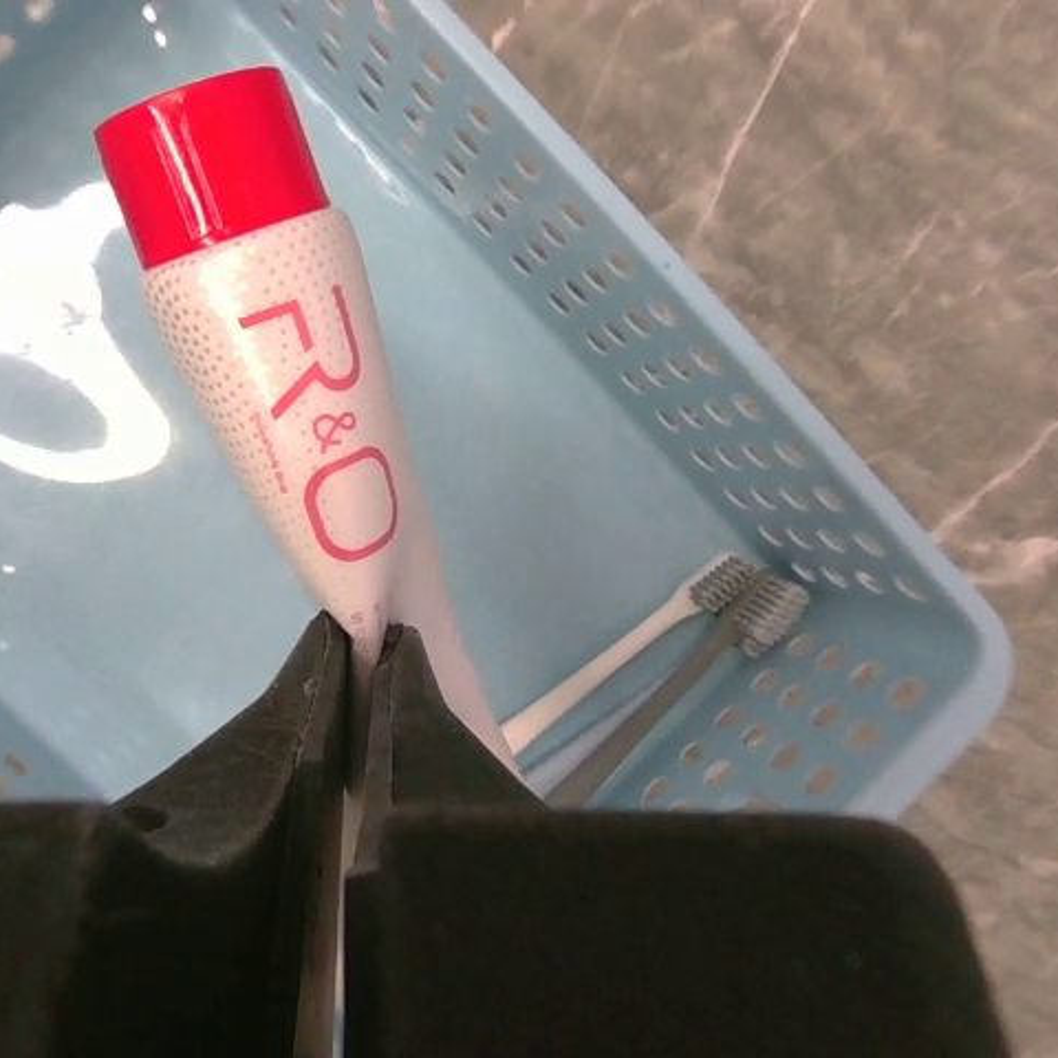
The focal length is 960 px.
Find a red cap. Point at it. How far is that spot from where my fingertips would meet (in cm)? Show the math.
Where the fingertips would meet: pixel (366, 645), depth ≈ 14.9 cm
Red cap: pixel (208, 159), depth ≈ 11.9 cm
Forward = object depth − fingertip depth = 11.9 − 14.9 = -3.0 cm
Right of the fingertips ≈ -1.9 cm
Down from the fingertips ≈ -6.4 cm
Total distance = √(forward² + right² + down²) = √((-3.0)² + (-1.9)² + (-6.4)²) = 7.3 cm
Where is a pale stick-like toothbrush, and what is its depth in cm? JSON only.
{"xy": [719, 583], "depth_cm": 28.2}
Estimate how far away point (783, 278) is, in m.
0.290
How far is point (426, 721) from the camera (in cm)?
10.1
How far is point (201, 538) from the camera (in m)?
0.279
